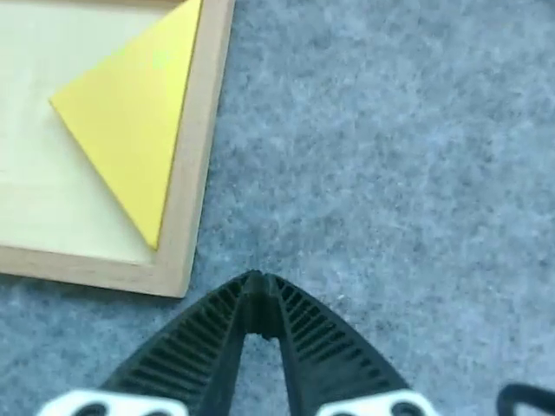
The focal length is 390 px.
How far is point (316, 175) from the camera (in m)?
0.139
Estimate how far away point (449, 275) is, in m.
0.134
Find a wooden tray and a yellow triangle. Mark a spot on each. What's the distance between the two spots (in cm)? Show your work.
Wooden tray: pixel (66, 231), depth ≈ 14.0 cm
Yellow triangle: pixel (120, 110), depth ≈ 13.3 cm
Gap across the image ≈ 4.7 cm
Depth gap = 14.0 − 13.3 = 0.7 cm
Total distance = √(gap across the image² + depth gap²) = √(4.7² + 0.7²) = 4.8 cm
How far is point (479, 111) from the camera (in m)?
0.139
